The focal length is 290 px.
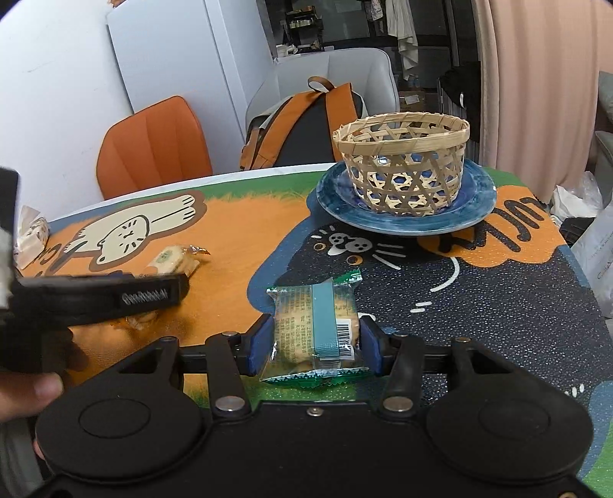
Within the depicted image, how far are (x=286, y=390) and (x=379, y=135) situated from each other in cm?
24.7

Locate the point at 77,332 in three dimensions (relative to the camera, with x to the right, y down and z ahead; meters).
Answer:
(-0.241, 0.082, 0.208)

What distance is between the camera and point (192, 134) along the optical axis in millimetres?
875

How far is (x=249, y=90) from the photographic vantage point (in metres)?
0.934

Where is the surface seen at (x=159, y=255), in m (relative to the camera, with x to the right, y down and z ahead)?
(-0.140, 0.003, 0.232)

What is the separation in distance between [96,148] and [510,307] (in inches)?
50.19

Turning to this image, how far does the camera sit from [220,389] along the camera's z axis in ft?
0.201

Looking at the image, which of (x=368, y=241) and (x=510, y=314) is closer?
(x=510, y=314)

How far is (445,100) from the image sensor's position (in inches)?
51.73

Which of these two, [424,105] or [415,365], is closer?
[415,365]

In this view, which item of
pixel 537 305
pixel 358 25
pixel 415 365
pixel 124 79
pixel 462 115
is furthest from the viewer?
pixel 358 25

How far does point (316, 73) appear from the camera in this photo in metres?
0.698

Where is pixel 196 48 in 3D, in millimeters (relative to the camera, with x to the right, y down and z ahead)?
(-425, -733, 772)

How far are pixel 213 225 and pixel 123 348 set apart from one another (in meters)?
0.169

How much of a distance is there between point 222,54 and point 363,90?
0.564 m

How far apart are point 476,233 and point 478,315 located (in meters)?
0.087

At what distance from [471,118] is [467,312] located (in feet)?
4.927

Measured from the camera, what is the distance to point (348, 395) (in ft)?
0.407

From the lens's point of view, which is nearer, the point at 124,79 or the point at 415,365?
the point at 415,365

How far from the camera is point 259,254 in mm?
249

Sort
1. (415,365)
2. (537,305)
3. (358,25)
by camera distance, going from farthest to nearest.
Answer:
(358,25), (537,305), (415,365)

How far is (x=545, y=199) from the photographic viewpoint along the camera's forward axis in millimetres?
1267

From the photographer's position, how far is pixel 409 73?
2.063m
